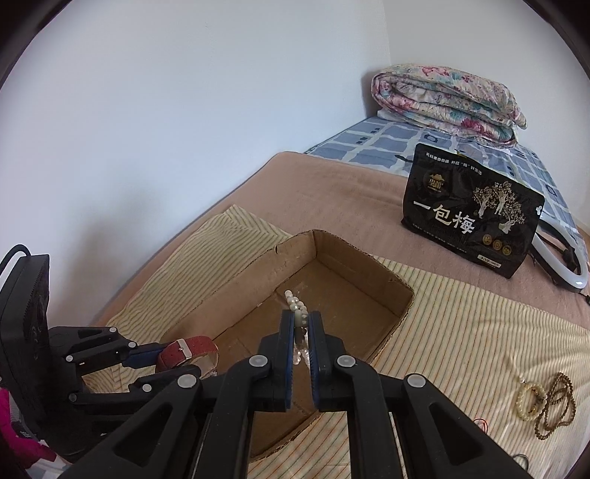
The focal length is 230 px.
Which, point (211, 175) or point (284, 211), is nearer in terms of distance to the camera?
point (284, 211)

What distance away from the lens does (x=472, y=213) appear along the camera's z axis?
27.6 centimetres

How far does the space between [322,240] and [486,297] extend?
0.859 feet

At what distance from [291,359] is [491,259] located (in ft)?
1.191

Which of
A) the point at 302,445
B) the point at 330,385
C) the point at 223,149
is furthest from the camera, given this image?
the point at 223,149

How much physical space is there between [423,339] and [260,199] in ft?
1.339

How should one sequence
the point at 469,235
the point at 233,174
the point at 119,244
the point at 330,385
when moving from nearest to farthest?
the point at 330,385 → the point at 469,235 → the point at 119,244 → the point at 233,174

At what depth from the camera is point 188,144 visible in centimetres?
41.8

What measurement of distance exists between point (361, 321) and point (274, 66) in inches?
24.95

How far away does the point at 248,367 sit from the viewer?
0.071 m

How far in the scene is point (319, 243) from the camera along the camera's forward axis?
0.314 meters

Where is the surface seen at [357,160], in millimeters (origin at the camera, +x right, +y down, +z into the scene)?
(175, -225, 607)

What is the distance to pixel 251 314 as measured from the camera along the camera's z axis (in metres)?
0.290

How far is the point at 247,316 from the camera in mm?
289

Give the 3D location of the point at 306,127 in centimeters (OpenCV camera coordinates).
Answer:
(3.6, -37.0, 69.3)

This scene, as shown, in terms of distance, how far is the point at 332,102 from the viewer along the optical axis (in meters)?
0.751

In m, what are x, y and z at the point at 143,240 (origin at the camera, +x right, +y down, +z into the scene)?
(-0.317, -0.004, 0.407)

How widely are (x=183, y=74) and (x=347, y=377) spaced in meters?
0.526

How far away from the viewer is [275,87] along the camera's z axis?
532 millimetres

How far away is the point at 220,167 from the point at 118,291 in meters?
0.369

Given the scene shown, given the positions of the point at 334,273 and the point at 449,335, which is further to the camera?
the point at 334,273

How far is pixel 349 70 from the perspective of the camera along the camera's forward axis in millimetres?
757

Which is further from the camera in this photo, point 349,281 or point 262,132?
point 262,132
